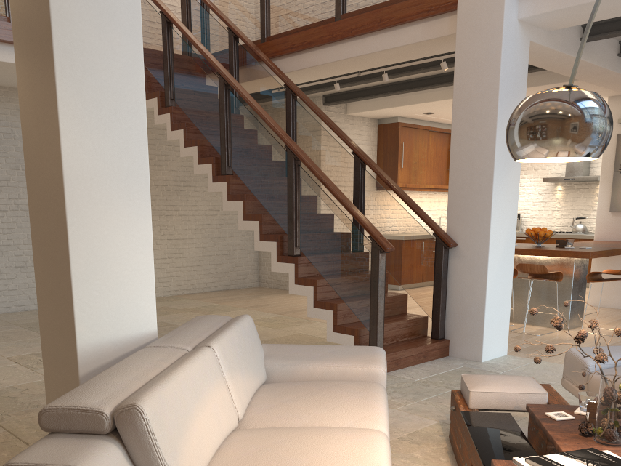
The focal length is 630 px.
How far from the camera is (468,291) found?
5712mm

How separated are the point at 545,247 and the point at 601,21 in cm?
232

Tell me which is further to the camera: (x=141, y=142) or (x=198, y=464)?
(x=141, y=142)

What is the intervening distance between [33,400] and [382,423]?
9.39 ft

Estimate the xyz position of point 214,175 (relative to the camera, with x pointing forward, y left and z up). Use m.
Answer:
(6.72, 0.99, 0.57)

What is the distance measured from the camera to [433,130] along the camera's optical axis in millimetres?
11423

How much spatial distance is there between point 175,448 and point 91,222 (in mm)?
1430

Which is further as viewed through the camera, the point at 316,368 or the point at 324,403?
the point at 316,368

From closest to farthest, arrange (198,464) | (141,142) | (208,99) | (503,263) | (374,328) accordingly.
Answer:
(198,464) → (141,142) → (374,328) → (503,263) → (208,99)

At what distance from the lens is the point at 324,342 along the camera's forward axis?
649 cm

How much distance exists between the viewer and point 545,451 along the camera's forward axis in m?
3.22

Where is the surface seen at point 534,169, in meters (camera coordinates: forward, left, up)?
(12.64, -4.29, 1.18)

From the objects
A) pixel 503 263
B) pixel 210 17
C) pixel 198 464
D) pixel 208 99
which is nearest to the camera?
pixel 198 464

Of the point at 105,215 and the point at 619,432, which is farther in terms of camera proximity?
the point at 105,215

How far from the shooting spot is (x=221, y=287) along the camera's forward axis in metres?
10.8

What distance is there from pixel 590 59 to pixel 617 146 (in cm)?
264

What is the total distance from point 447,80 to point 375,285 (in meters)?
4.34

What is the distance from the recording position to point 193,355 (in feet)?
8.32

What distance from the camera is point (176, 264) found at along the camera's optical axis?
10.2 meters

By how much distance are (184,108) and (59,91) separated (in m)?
4.26

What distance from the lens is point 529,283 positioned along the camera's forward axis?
732 cm

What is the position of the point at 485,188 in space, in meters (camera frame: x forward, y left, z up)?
(5.61, -1.50, 0.36)

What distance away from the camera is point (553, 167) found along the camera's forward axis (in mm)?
12384
